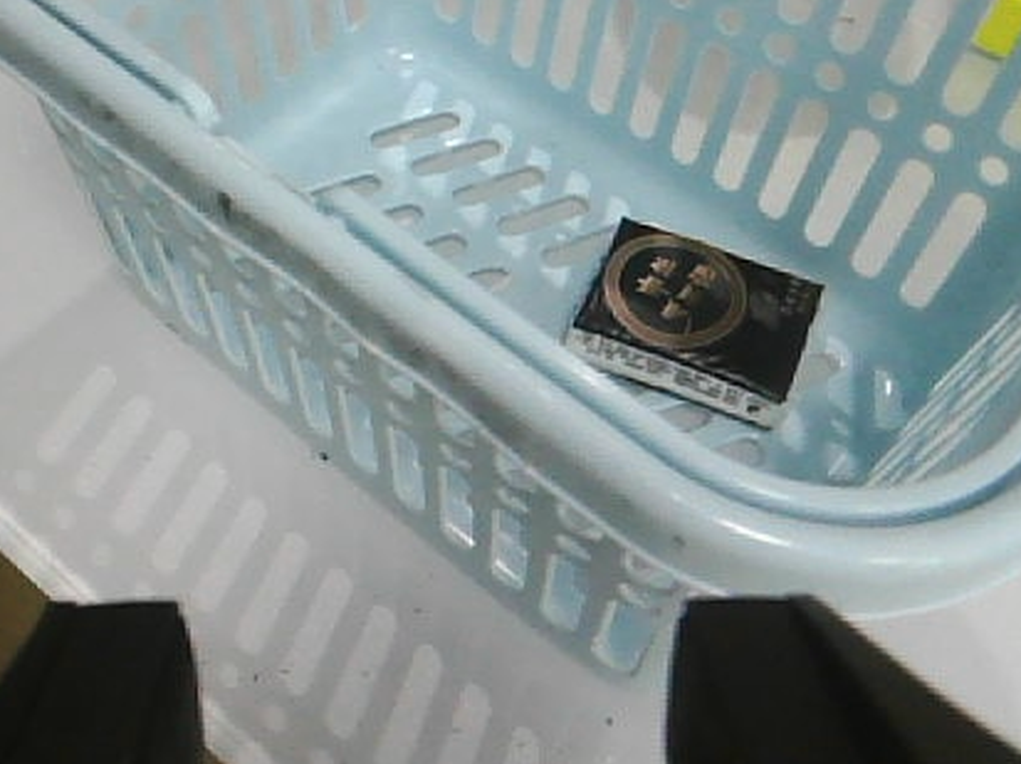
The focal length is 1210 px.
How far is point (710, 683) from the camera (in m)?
0.098
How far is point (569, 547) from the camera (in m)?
0.299
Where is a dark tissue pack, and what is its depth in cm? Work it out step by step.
Location: (690, 317)
Endpoints: (592, 284), (800, 358)
Size in the image = sqrt((800 - 592)^2 + (358 - 284)^2) = 221 px
Physical size ≈ 7.2 cm
Depth = focal length * physical size / size in the image = 1210 * 7.2 / 221 = 39.4 cm
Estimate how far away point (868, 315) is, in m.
0.431
